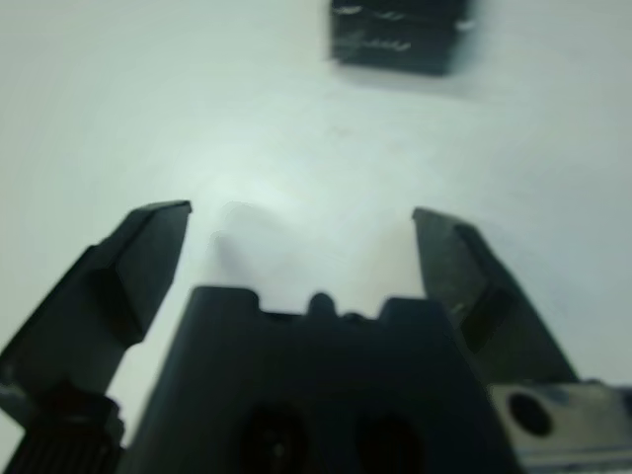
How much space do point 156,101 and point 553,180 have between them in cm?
18.8

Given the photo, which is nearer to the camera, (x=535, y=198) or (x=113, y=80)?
(x=535, y=198)

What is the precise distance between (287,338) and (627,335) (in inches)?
5.71

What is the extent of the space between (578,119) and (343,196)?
0.105 m

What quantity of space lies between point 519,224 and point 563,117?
0.170ft

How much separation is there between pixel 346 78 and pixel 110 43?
0.437ft

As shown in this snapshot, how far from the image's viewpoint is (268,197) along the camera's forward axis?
0.135m

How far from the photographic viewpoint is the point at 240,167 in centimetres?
13.9

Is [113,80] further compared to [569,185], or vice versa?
[113,80]

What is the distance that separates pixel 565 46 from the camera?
125mm

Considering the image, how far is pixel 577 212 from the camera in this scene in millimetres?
118

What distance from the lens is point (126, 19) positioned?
6.34 inches

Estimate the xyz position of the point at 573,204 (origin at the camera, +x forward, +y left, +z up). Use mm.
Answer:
(119, -113, 14)

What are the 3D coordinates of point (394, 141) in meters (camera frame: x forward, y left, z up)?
(0.132, -0.042, 0.044)

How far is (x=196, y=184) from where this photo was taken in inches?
5.51

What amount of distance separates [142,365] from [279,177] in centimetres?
10.7

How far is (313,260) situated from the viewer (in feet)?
0.421

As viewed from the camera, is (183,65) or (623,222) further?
(183,65)

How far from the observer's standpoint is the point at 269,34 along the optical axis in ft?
0.481

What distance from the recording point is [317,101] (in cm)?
13.9

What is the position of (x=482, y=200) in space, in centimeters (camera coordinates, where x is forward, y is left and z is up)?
(12.4, -7.7, 1.6)
